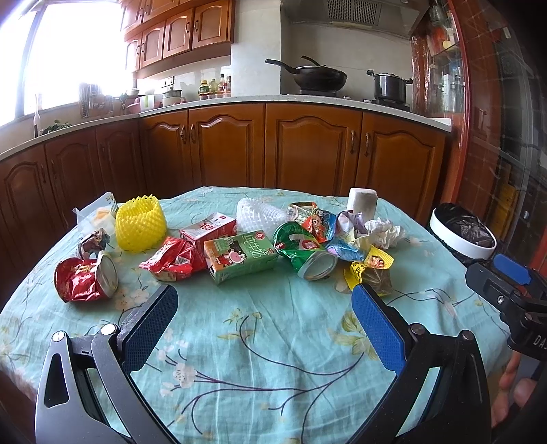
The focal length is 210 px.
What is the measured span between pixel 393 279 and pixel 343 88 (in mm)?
1408

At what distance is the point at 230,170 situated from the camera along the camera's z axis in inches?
43.63

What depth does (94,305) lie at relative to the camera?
0.188 m

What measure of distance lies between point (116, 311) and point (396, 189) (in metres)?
1.102

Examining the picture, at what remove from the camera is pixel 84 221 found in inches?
10.63

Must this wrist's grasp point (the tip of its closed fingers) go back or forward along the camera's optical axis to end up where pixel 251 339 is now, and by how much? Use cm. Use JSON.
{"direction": "forward", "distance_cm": 4.9}

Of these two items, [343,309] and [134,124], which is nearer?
[343,309]

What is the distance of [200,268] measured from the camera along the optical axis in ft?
0.825

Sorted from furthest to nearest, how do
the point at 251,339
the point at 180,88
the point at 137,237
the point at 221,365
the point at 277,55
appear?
1. the point at 180,88
2. the point at 277,55
3. the point at 137,237
4. the point at 251,339
5. the point at 221,365

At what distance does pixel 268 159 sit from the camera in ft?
3.341

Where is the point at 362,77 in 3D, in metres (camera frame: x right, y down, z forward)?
(0.679, -1.007, 1.070)

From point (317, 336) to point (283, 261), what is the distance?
0.416 ft

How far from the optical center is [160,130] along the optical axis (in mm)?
1125

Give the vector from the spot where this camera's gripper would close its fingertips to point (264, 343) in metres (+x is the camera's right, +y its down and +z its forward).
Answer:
(0.002, 0.077, 0.047)

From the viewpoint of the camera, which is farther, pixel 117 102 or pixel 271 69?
pixel 117 102

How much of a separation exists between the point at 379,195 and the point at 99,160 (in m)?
1.568

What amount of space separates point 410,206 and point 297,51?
4.142 feet

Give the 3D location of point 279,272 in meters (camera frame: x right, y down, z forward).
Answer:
(0.021, 0.063, 0.273)

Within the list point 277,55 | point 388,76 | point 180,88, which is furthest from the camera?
point 180,88

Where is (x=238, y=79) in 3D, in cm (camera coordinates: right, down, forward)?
(-16.1, -92.8, 111.7)

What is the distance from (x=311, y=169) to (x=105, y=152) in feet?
3.961

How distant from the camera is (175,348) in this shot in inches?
6.44

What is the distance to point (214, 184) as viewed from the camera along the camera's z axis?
3.877ft

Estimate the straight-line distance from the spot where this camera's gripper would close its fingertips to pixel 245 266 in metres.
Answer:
0.123

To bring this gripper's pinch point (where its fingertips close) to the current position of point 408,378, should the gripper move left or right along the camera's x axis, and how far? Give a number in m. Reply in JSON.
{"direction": "right", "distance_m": 0.045}

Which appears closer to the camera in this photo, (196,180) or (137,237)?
(137,237)

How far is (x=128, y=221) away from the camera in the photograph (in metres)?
0.279
